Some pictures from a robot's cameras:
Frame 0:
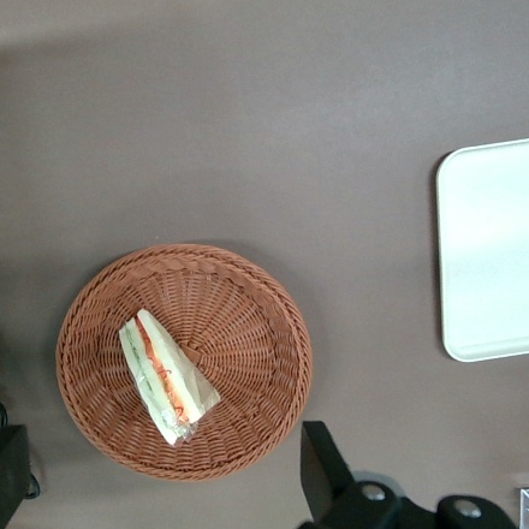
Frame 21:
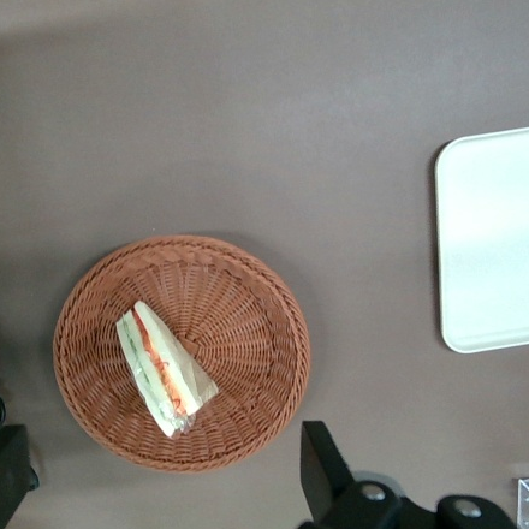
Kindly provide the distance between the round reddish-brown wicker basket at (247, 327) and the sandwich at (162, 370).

4.9 in

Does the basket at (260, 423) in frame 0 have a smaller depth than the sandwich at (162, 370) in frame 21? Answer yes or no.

no

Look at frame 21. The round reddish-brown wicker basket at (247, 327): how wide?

11.4 in

